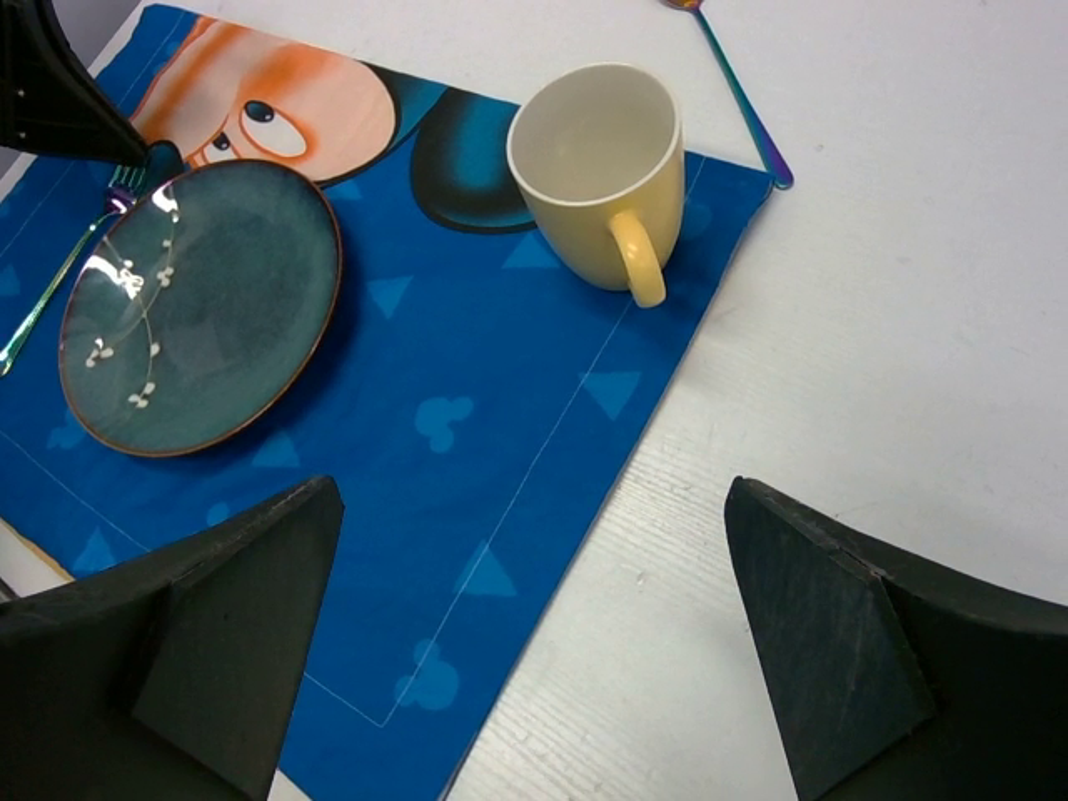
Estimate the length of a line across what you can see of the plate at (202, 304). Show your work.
Physical span ≈ 21.2 cm
Opposite edges: (83, 425), (317, 190)
Apparent span = √((317 − 83)² + (425 − 190)²) = 332 px
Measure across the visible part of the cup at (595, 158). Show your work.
Physical span ≈ 10.7 cm
Opposite edges: (595, 65), (595, 284)
Apparent span = 284 − 65 = 219 px
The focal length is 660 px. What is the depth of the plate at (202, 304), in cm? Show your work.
Distance from the camera = focal length × physical span ÷ apparent span = 660 × 21.2 ÷ 332 = 42.1 cm
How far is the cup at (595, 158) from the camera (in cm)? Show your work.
Distance from the camera = focal length × physical span ÷ apparent span = 660 × 10.7 ÷ 219 = 32.2 cm
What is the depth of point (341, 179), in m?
0.458
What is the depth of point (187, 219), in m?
0.467
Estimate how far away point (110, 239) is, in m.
0.463
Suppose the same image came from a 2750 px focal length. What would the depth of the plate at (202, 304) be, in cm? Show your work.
Distance from the camera = focal length × physical span ÷ apparent span = 2750 × 21.2 ÷ 332 = 175.6 cm
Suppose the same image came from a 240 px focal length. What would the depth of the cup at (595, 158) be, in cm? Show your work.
Distance from the camera = focal length × physical span ÷ apparent span = 240 × 10.7 ÷ 219 = 11.7 cm
